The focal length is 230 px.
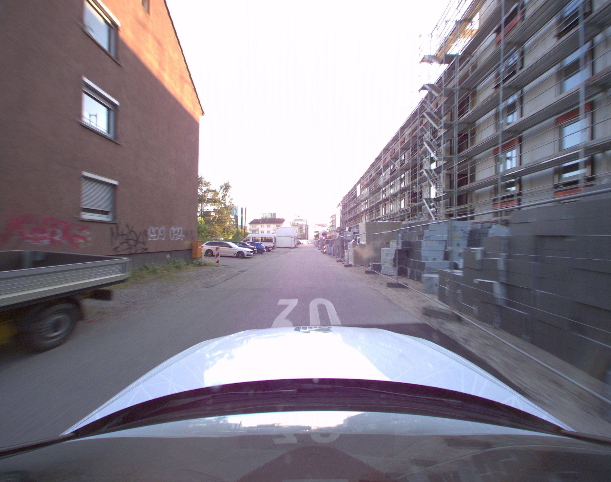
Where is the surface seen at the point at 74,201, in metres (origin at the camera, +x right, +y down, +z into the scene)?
(-6.70, -1.08, 6.52)

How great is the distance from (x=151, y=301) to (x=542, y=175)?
15.2m

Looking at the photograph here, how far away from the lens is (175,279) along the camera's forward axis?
8911 millimetres

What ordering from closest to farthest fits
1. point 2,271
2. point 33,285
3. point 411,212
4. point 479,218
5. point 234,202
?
point 2,271, point 33,285, point 479,218, point 411,212, point 234,202

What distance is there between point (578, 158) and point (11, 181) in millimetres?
16789

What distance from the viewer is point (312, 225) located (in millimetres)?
74985

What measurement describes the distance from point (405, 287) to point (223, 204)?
64.8m

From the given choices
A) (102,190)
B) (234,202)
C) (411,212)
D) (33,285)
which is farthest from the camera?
(234,202)

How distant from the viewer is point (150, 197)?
383 inches

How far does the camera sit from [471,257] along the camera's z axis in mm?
4686

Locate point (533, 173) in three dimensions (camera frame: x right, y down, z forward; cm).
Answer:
(992, -290, 1014)

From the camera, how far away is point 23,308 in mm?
3159

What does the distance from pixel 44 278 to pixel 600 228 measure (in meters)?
6.99

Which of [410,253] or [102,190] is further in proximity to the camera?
[410,253]

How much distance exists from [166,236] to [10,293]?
8.69 meters

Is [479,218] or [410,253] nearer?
[410,253]

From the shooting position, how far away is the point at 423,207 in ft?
65.3

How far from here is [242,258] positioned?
20549 millimetres

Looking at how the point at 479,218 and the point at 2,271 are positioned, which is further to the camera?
the point at 479,218

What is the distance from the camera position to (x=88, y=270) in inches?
149

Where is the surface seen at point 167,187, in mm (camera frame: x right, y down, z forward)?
(-6759, -2469, 10897)

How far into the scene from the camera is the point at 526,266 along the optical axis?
3.46m

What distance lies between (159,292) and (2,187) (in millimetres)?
3955
